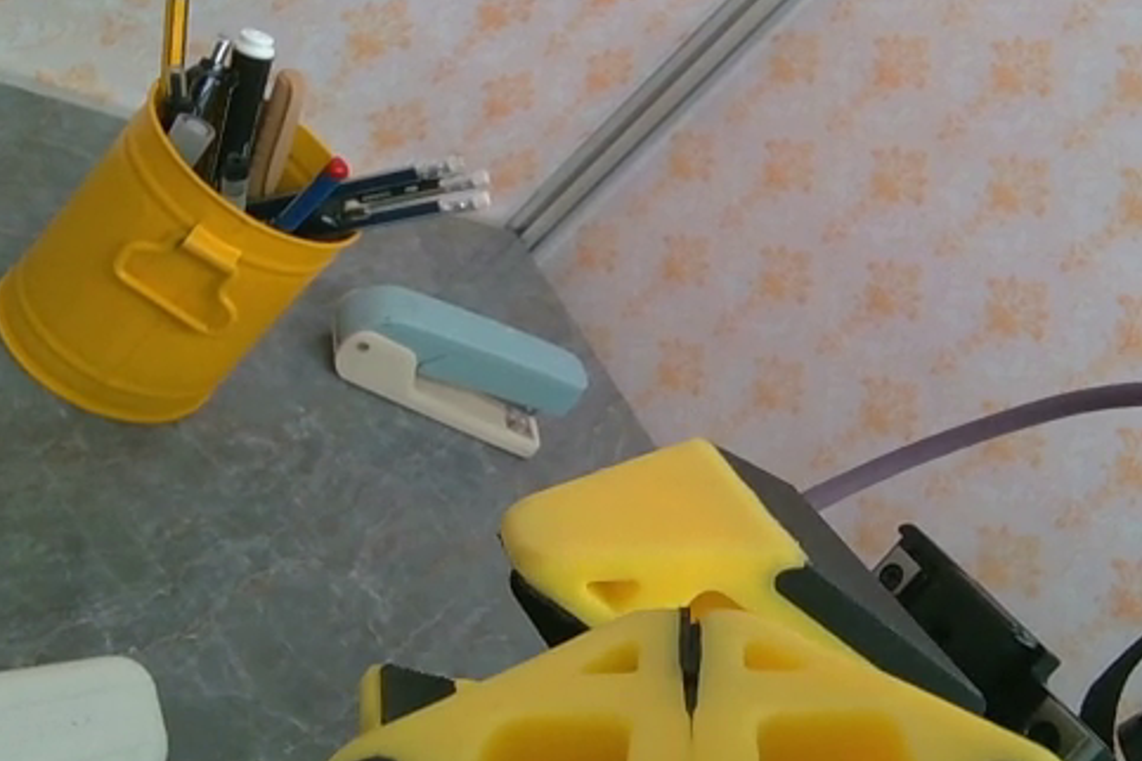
Hauling the yellow cup over to the stapler, which side of the yellow cup is the leading side, right or left?
=> Right.
Which statement about distance from the camera is true: the yellow cup is nearer or the stapler is nearer?
=> The yellow cup is nearer.
If this image were rotated 180 degrees, on which side of the stapler would the yellow cup be, right or left?
=> Right.
Of the statements the stapler is nearer or the yellow cup is nearer, regarding closeness to the lens, which one is an error?
=> The stapler is nearer.
